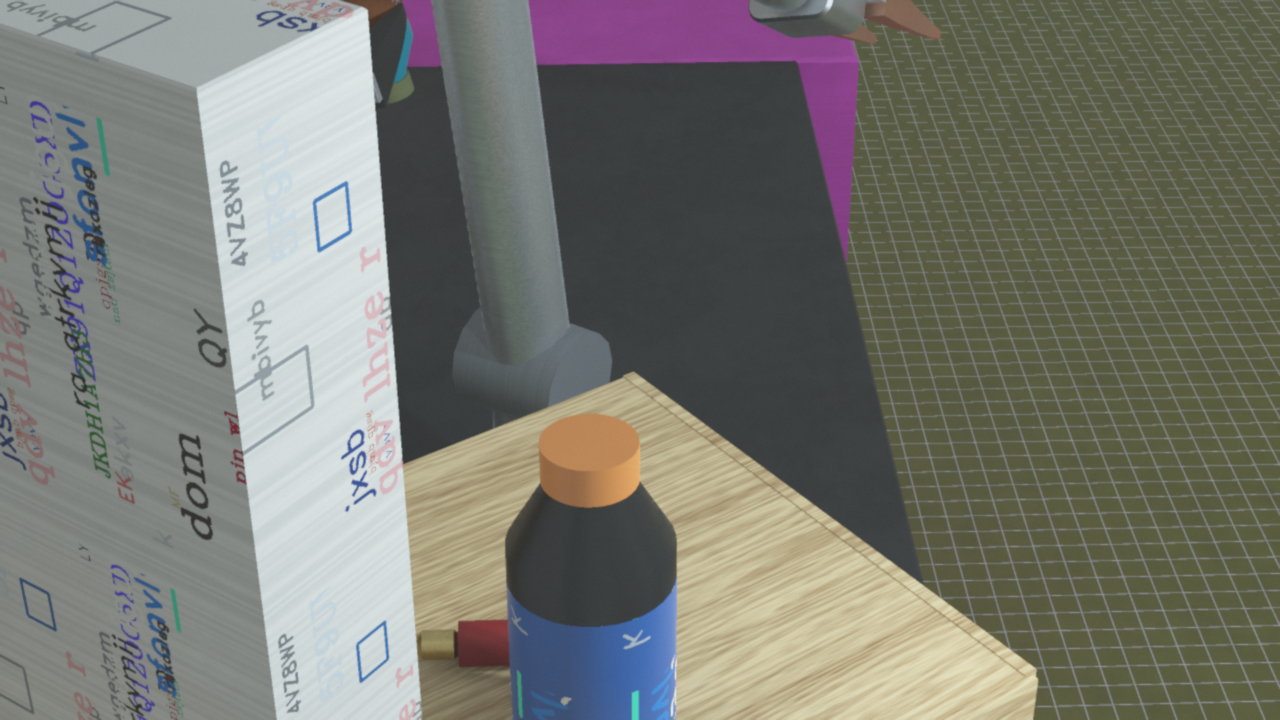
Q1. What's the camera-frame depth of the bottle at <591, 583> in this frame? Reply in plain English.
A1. Approximately 60.5 centimetres.

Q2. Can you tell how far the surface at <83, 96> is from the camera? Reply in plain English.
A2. Maybe 44.7 centimetres.

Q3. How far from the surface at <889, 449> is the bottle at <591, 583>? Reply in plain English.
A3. roughly 75.0 centimetres

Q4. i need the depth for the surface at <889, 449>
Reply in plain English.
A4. I'd estimate 133.3 centimetres.

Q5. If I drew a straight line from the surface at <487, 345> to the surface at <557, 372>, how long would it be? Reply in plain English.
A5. roughly 5.0 centimetres

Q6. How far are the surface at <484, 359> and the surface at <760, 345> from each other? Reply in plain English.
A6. ~30.4 centimetres

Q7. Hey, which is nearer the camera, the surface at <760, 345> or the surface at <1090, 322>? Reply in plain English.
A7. The surface at <760, 345>, I think.

